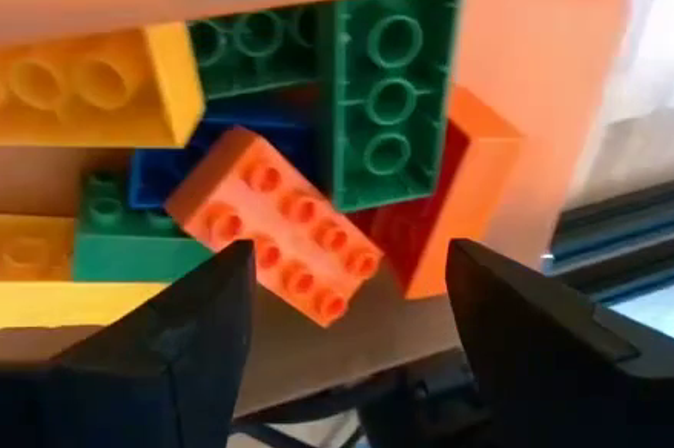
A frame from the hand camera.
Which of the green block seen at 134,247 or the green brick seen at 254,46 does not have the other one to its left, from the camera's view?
the green block

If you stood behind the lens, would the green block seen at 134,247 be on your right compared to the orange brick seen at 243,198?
no

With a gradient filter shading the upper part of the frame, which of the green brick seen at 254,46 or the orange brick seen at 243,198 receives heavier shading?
the green brick

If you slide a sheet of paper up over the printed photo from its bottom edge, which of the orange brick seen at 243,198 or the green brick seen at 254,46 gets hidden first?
the orange brick

